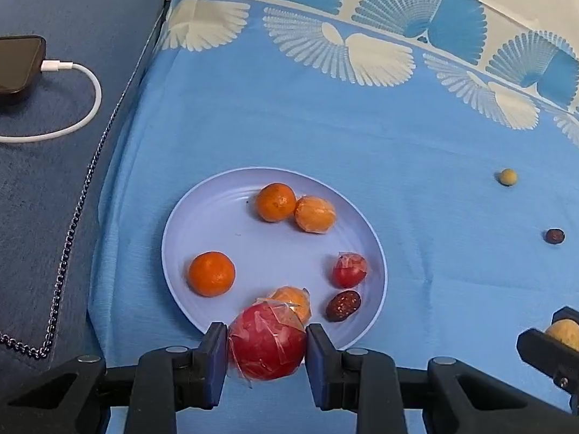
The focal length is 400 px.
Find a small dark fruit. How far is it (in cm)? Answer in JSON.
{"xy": [554, 236], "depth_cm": 45.2}
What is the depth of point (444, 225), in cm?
43.5
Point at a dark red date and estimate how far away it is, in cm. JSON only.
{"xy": [342, 305], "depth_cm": 33.3}
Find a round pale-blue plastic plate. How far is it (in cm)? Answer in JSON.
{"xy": [226, 220], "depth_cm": 37.3}
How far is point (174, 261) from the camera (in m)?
0.33
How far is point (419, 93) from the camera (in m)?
0.59
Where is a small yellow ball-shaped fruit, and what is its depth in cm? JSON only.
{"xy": [507, 177], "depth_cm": 49.6}
